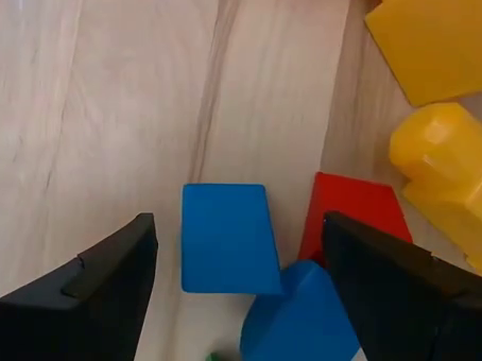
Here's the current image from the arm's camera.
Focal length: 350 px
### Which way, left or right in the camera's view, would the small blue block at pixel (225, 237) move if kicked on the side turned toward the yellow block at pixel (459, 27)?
Left

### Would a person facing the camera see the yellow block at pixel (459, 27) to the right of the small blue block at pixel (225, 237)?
No

